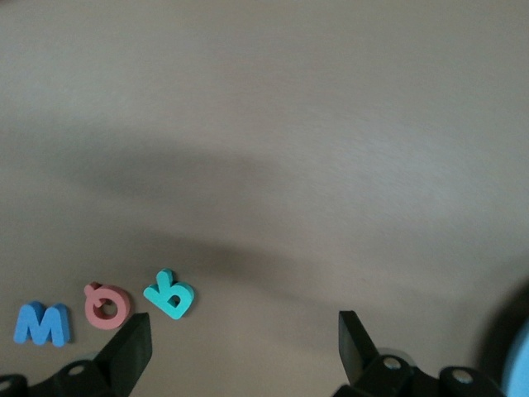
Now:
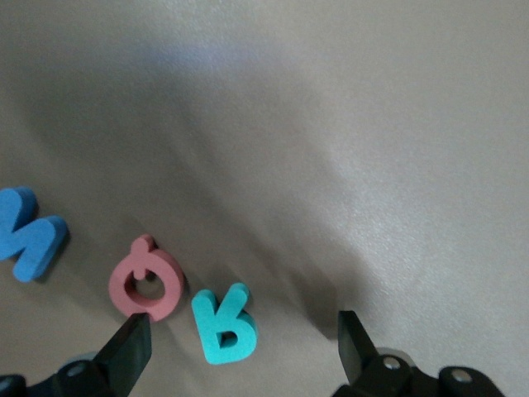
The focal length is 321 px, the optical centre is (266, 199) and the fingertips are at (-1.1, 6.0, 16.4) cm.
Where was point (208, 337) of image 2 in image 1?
[165, 306]
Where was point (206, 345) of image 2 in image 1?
[167, 311]
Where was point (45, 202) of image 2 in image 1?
[46, 300]
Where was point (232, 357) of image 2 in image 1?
[184, 308]
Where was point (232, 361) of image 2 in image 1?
[186, 310]
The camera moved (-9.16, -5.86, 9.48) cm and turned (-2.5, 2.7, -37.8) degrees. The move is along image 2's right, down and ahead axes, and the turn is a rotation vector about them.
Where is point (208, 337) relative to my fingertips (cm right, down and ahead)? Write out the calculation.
Match in image 1: (165, 306)
Lens distortion: small
With the camera's turn undone = (165, 306) rotated by (2.5, -2.7, 37.8) degrees = (109, 204)
Shift in y = 204 - 337 = -133 px
Pixels from centre = 204 - 199 = 5 px
Depth = (focal length * move down - pixels from centre * move ahead) / shift = (321 * (-5.86) - 5 * 9.48) / (-133) = (-1881.06 - 47.4) / (-133) = -1928.46 / (-133) = 14.5 cm
Right of the camera = (x - centre x) * depth / focal length = (208 - 266) * 14.5 / 321 = -2.6 cm
Down from the camera = (y - centre y) * depth / focal length = (337 - 199) * 14.5 / 321 = 6.2 cm
From the fingertips = (right, down, depth) - fingertips = (-2.6, 6.2, 14.5) - (-1.1, 6.0, 16.4) = (-1.5, 0.2, -1.9) cm
Between the fingers? yes
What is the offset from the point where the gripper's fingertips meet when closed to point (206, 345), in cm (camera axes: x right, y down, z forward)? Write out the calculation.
Match in image 1: (167, 311)
Lens distortion: small
With the camera's turn undone = (167, 311) rotated by (2.5, -2.7, 37.8) degrees = (108, 209)
Shift in y = 209 - 345 = -136 px
Pixels from centre = 209 - 199 = 10 px
Depth = (focal length * move down - pixels from centre * move ahead) / shift = (321 * (-5.86) - 10 * 9.48) / (-136) = (-1881.06 - 94.8) / (-136) = -1975.86 / (-136) = 14.5 cm
Right of the camera = (x - centre x) * depth / focal length = (206 - 266) * 14.5 / 321 = -2.7 cm
Down from the camera = (y - centre y) * depth / focal length = (345 - 199) * 14.5 / 321 = 6.6 cm
From the fingertips = (right, down, depth) - fingertips = (-2.7, 6.6, 14.5) - (-1.1, 6.0, 16.4) = (-1.6, 0.6, -1.9) cm
Between the fingers? yes
